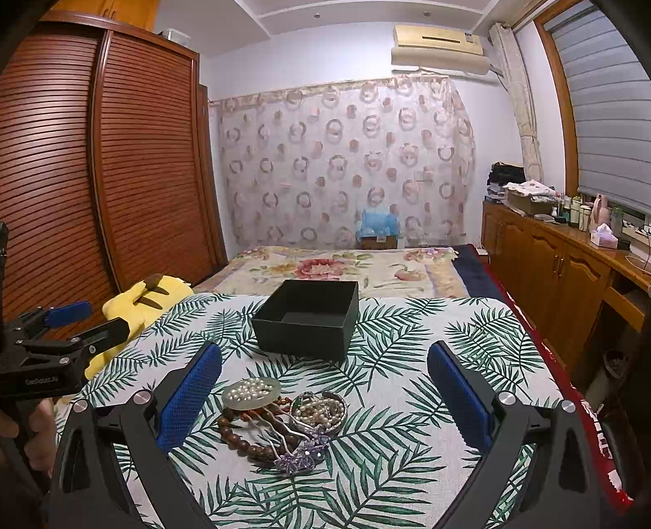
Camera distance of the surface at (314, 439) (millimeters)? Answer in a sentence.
Measured from the camera, the surface at (314, 439) is 195 millimeters away.
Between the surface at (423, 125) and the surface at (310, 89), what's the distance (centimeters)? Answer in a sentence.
distance from the surface at (423, 125) to the surface at (310, 89) is roughly 102 centimeters
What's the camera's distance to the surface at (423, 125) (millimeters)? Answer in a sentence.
Relative to the camera, the surface at (423, 125) sits at a depth of 1811 millimeters.
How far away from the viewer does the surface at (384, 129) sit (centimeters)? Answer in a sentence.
Relative to the camera, the surface at (384, 129) sits at a depth of 190 centimeters.
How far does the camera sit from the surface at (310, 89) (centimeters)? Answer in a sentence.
The surface at (310, 89) has a depth from the camera of 186 centimeters.
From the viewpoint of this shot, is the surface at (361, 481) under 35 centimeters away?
yes
